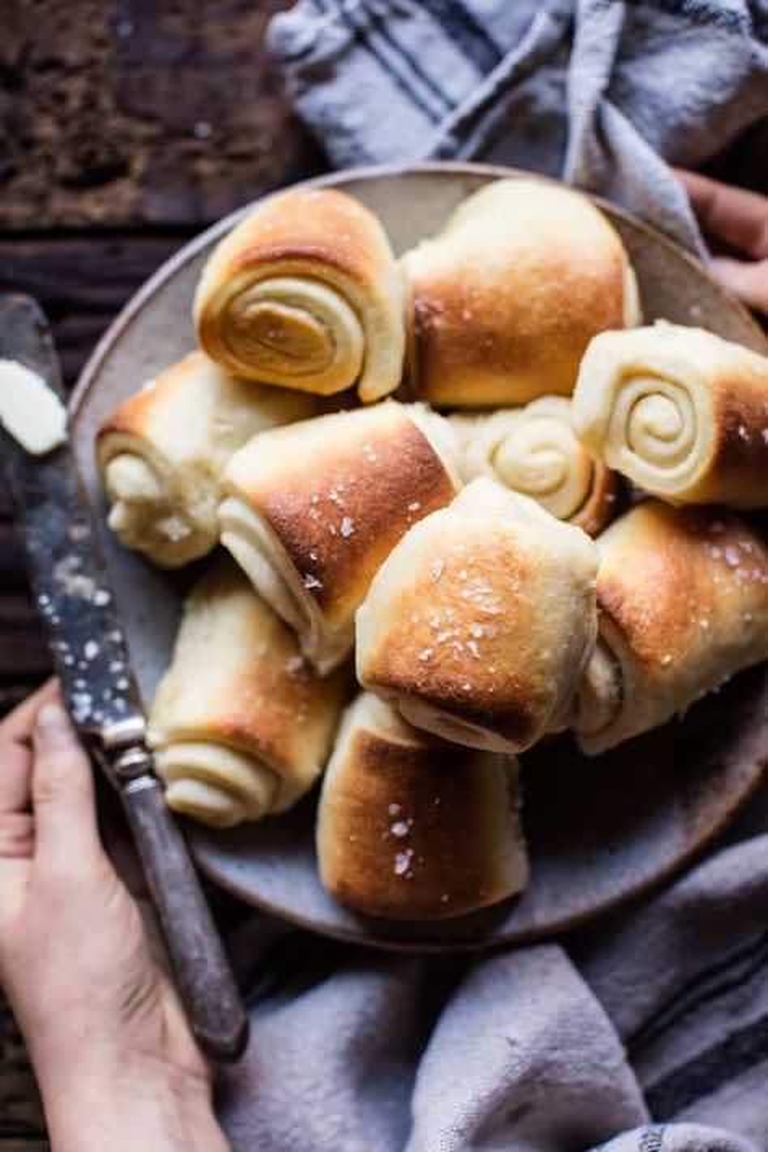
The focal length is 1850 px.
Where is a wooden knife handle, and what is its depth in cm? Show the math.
Pixel: (185, 925)
Edges: (140, 776), (234, 1058)
Apparent size = √((234 − 140)² + (1058 − 776)²) = 297 px
True size ≈ 9.8 cm
Depth = focal length × true size ÷ apparent size = 1850 × 9.8 ÷ 297 = 61.0 cm
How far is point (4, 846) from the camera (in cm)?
63.5
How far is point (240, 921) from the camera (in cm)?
65.6
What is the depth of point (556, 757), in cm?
62.6
